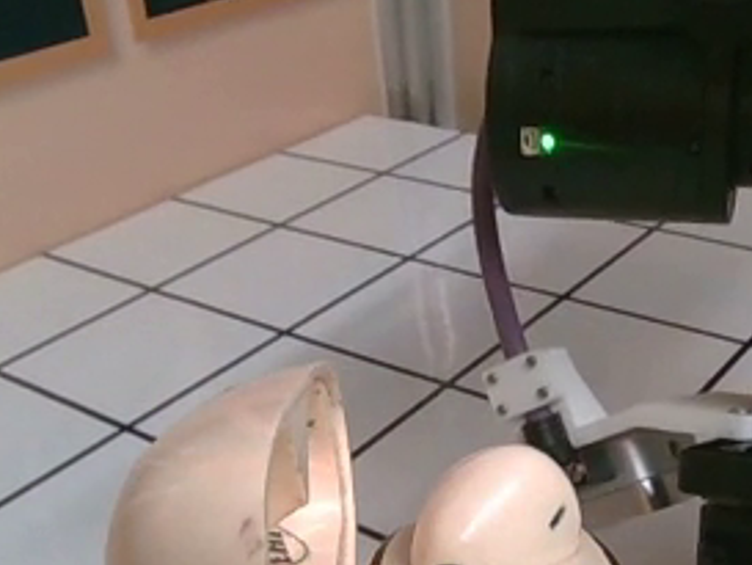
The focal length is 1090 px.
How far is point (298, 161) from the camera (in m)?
0.761
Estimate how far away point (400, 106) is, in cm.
86.4
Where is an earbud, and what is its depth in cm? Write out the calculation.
Location: (502, 514)
Endpoints: (420, 515), (579, 515)
Span in pixels = 579 - 420 = 159 px
True span ≈ 1.5 cm
Depth = focal length * true span / span in pixels = 1090 * 1.5 / 159 = 10.3 cm
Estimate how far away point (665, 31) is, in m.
0.250
